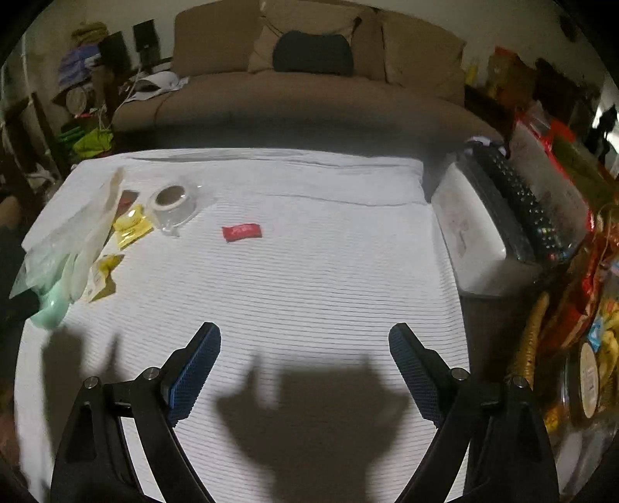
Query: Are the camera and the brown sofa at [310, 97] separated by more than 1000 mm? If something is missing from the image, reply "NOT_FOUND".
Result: no
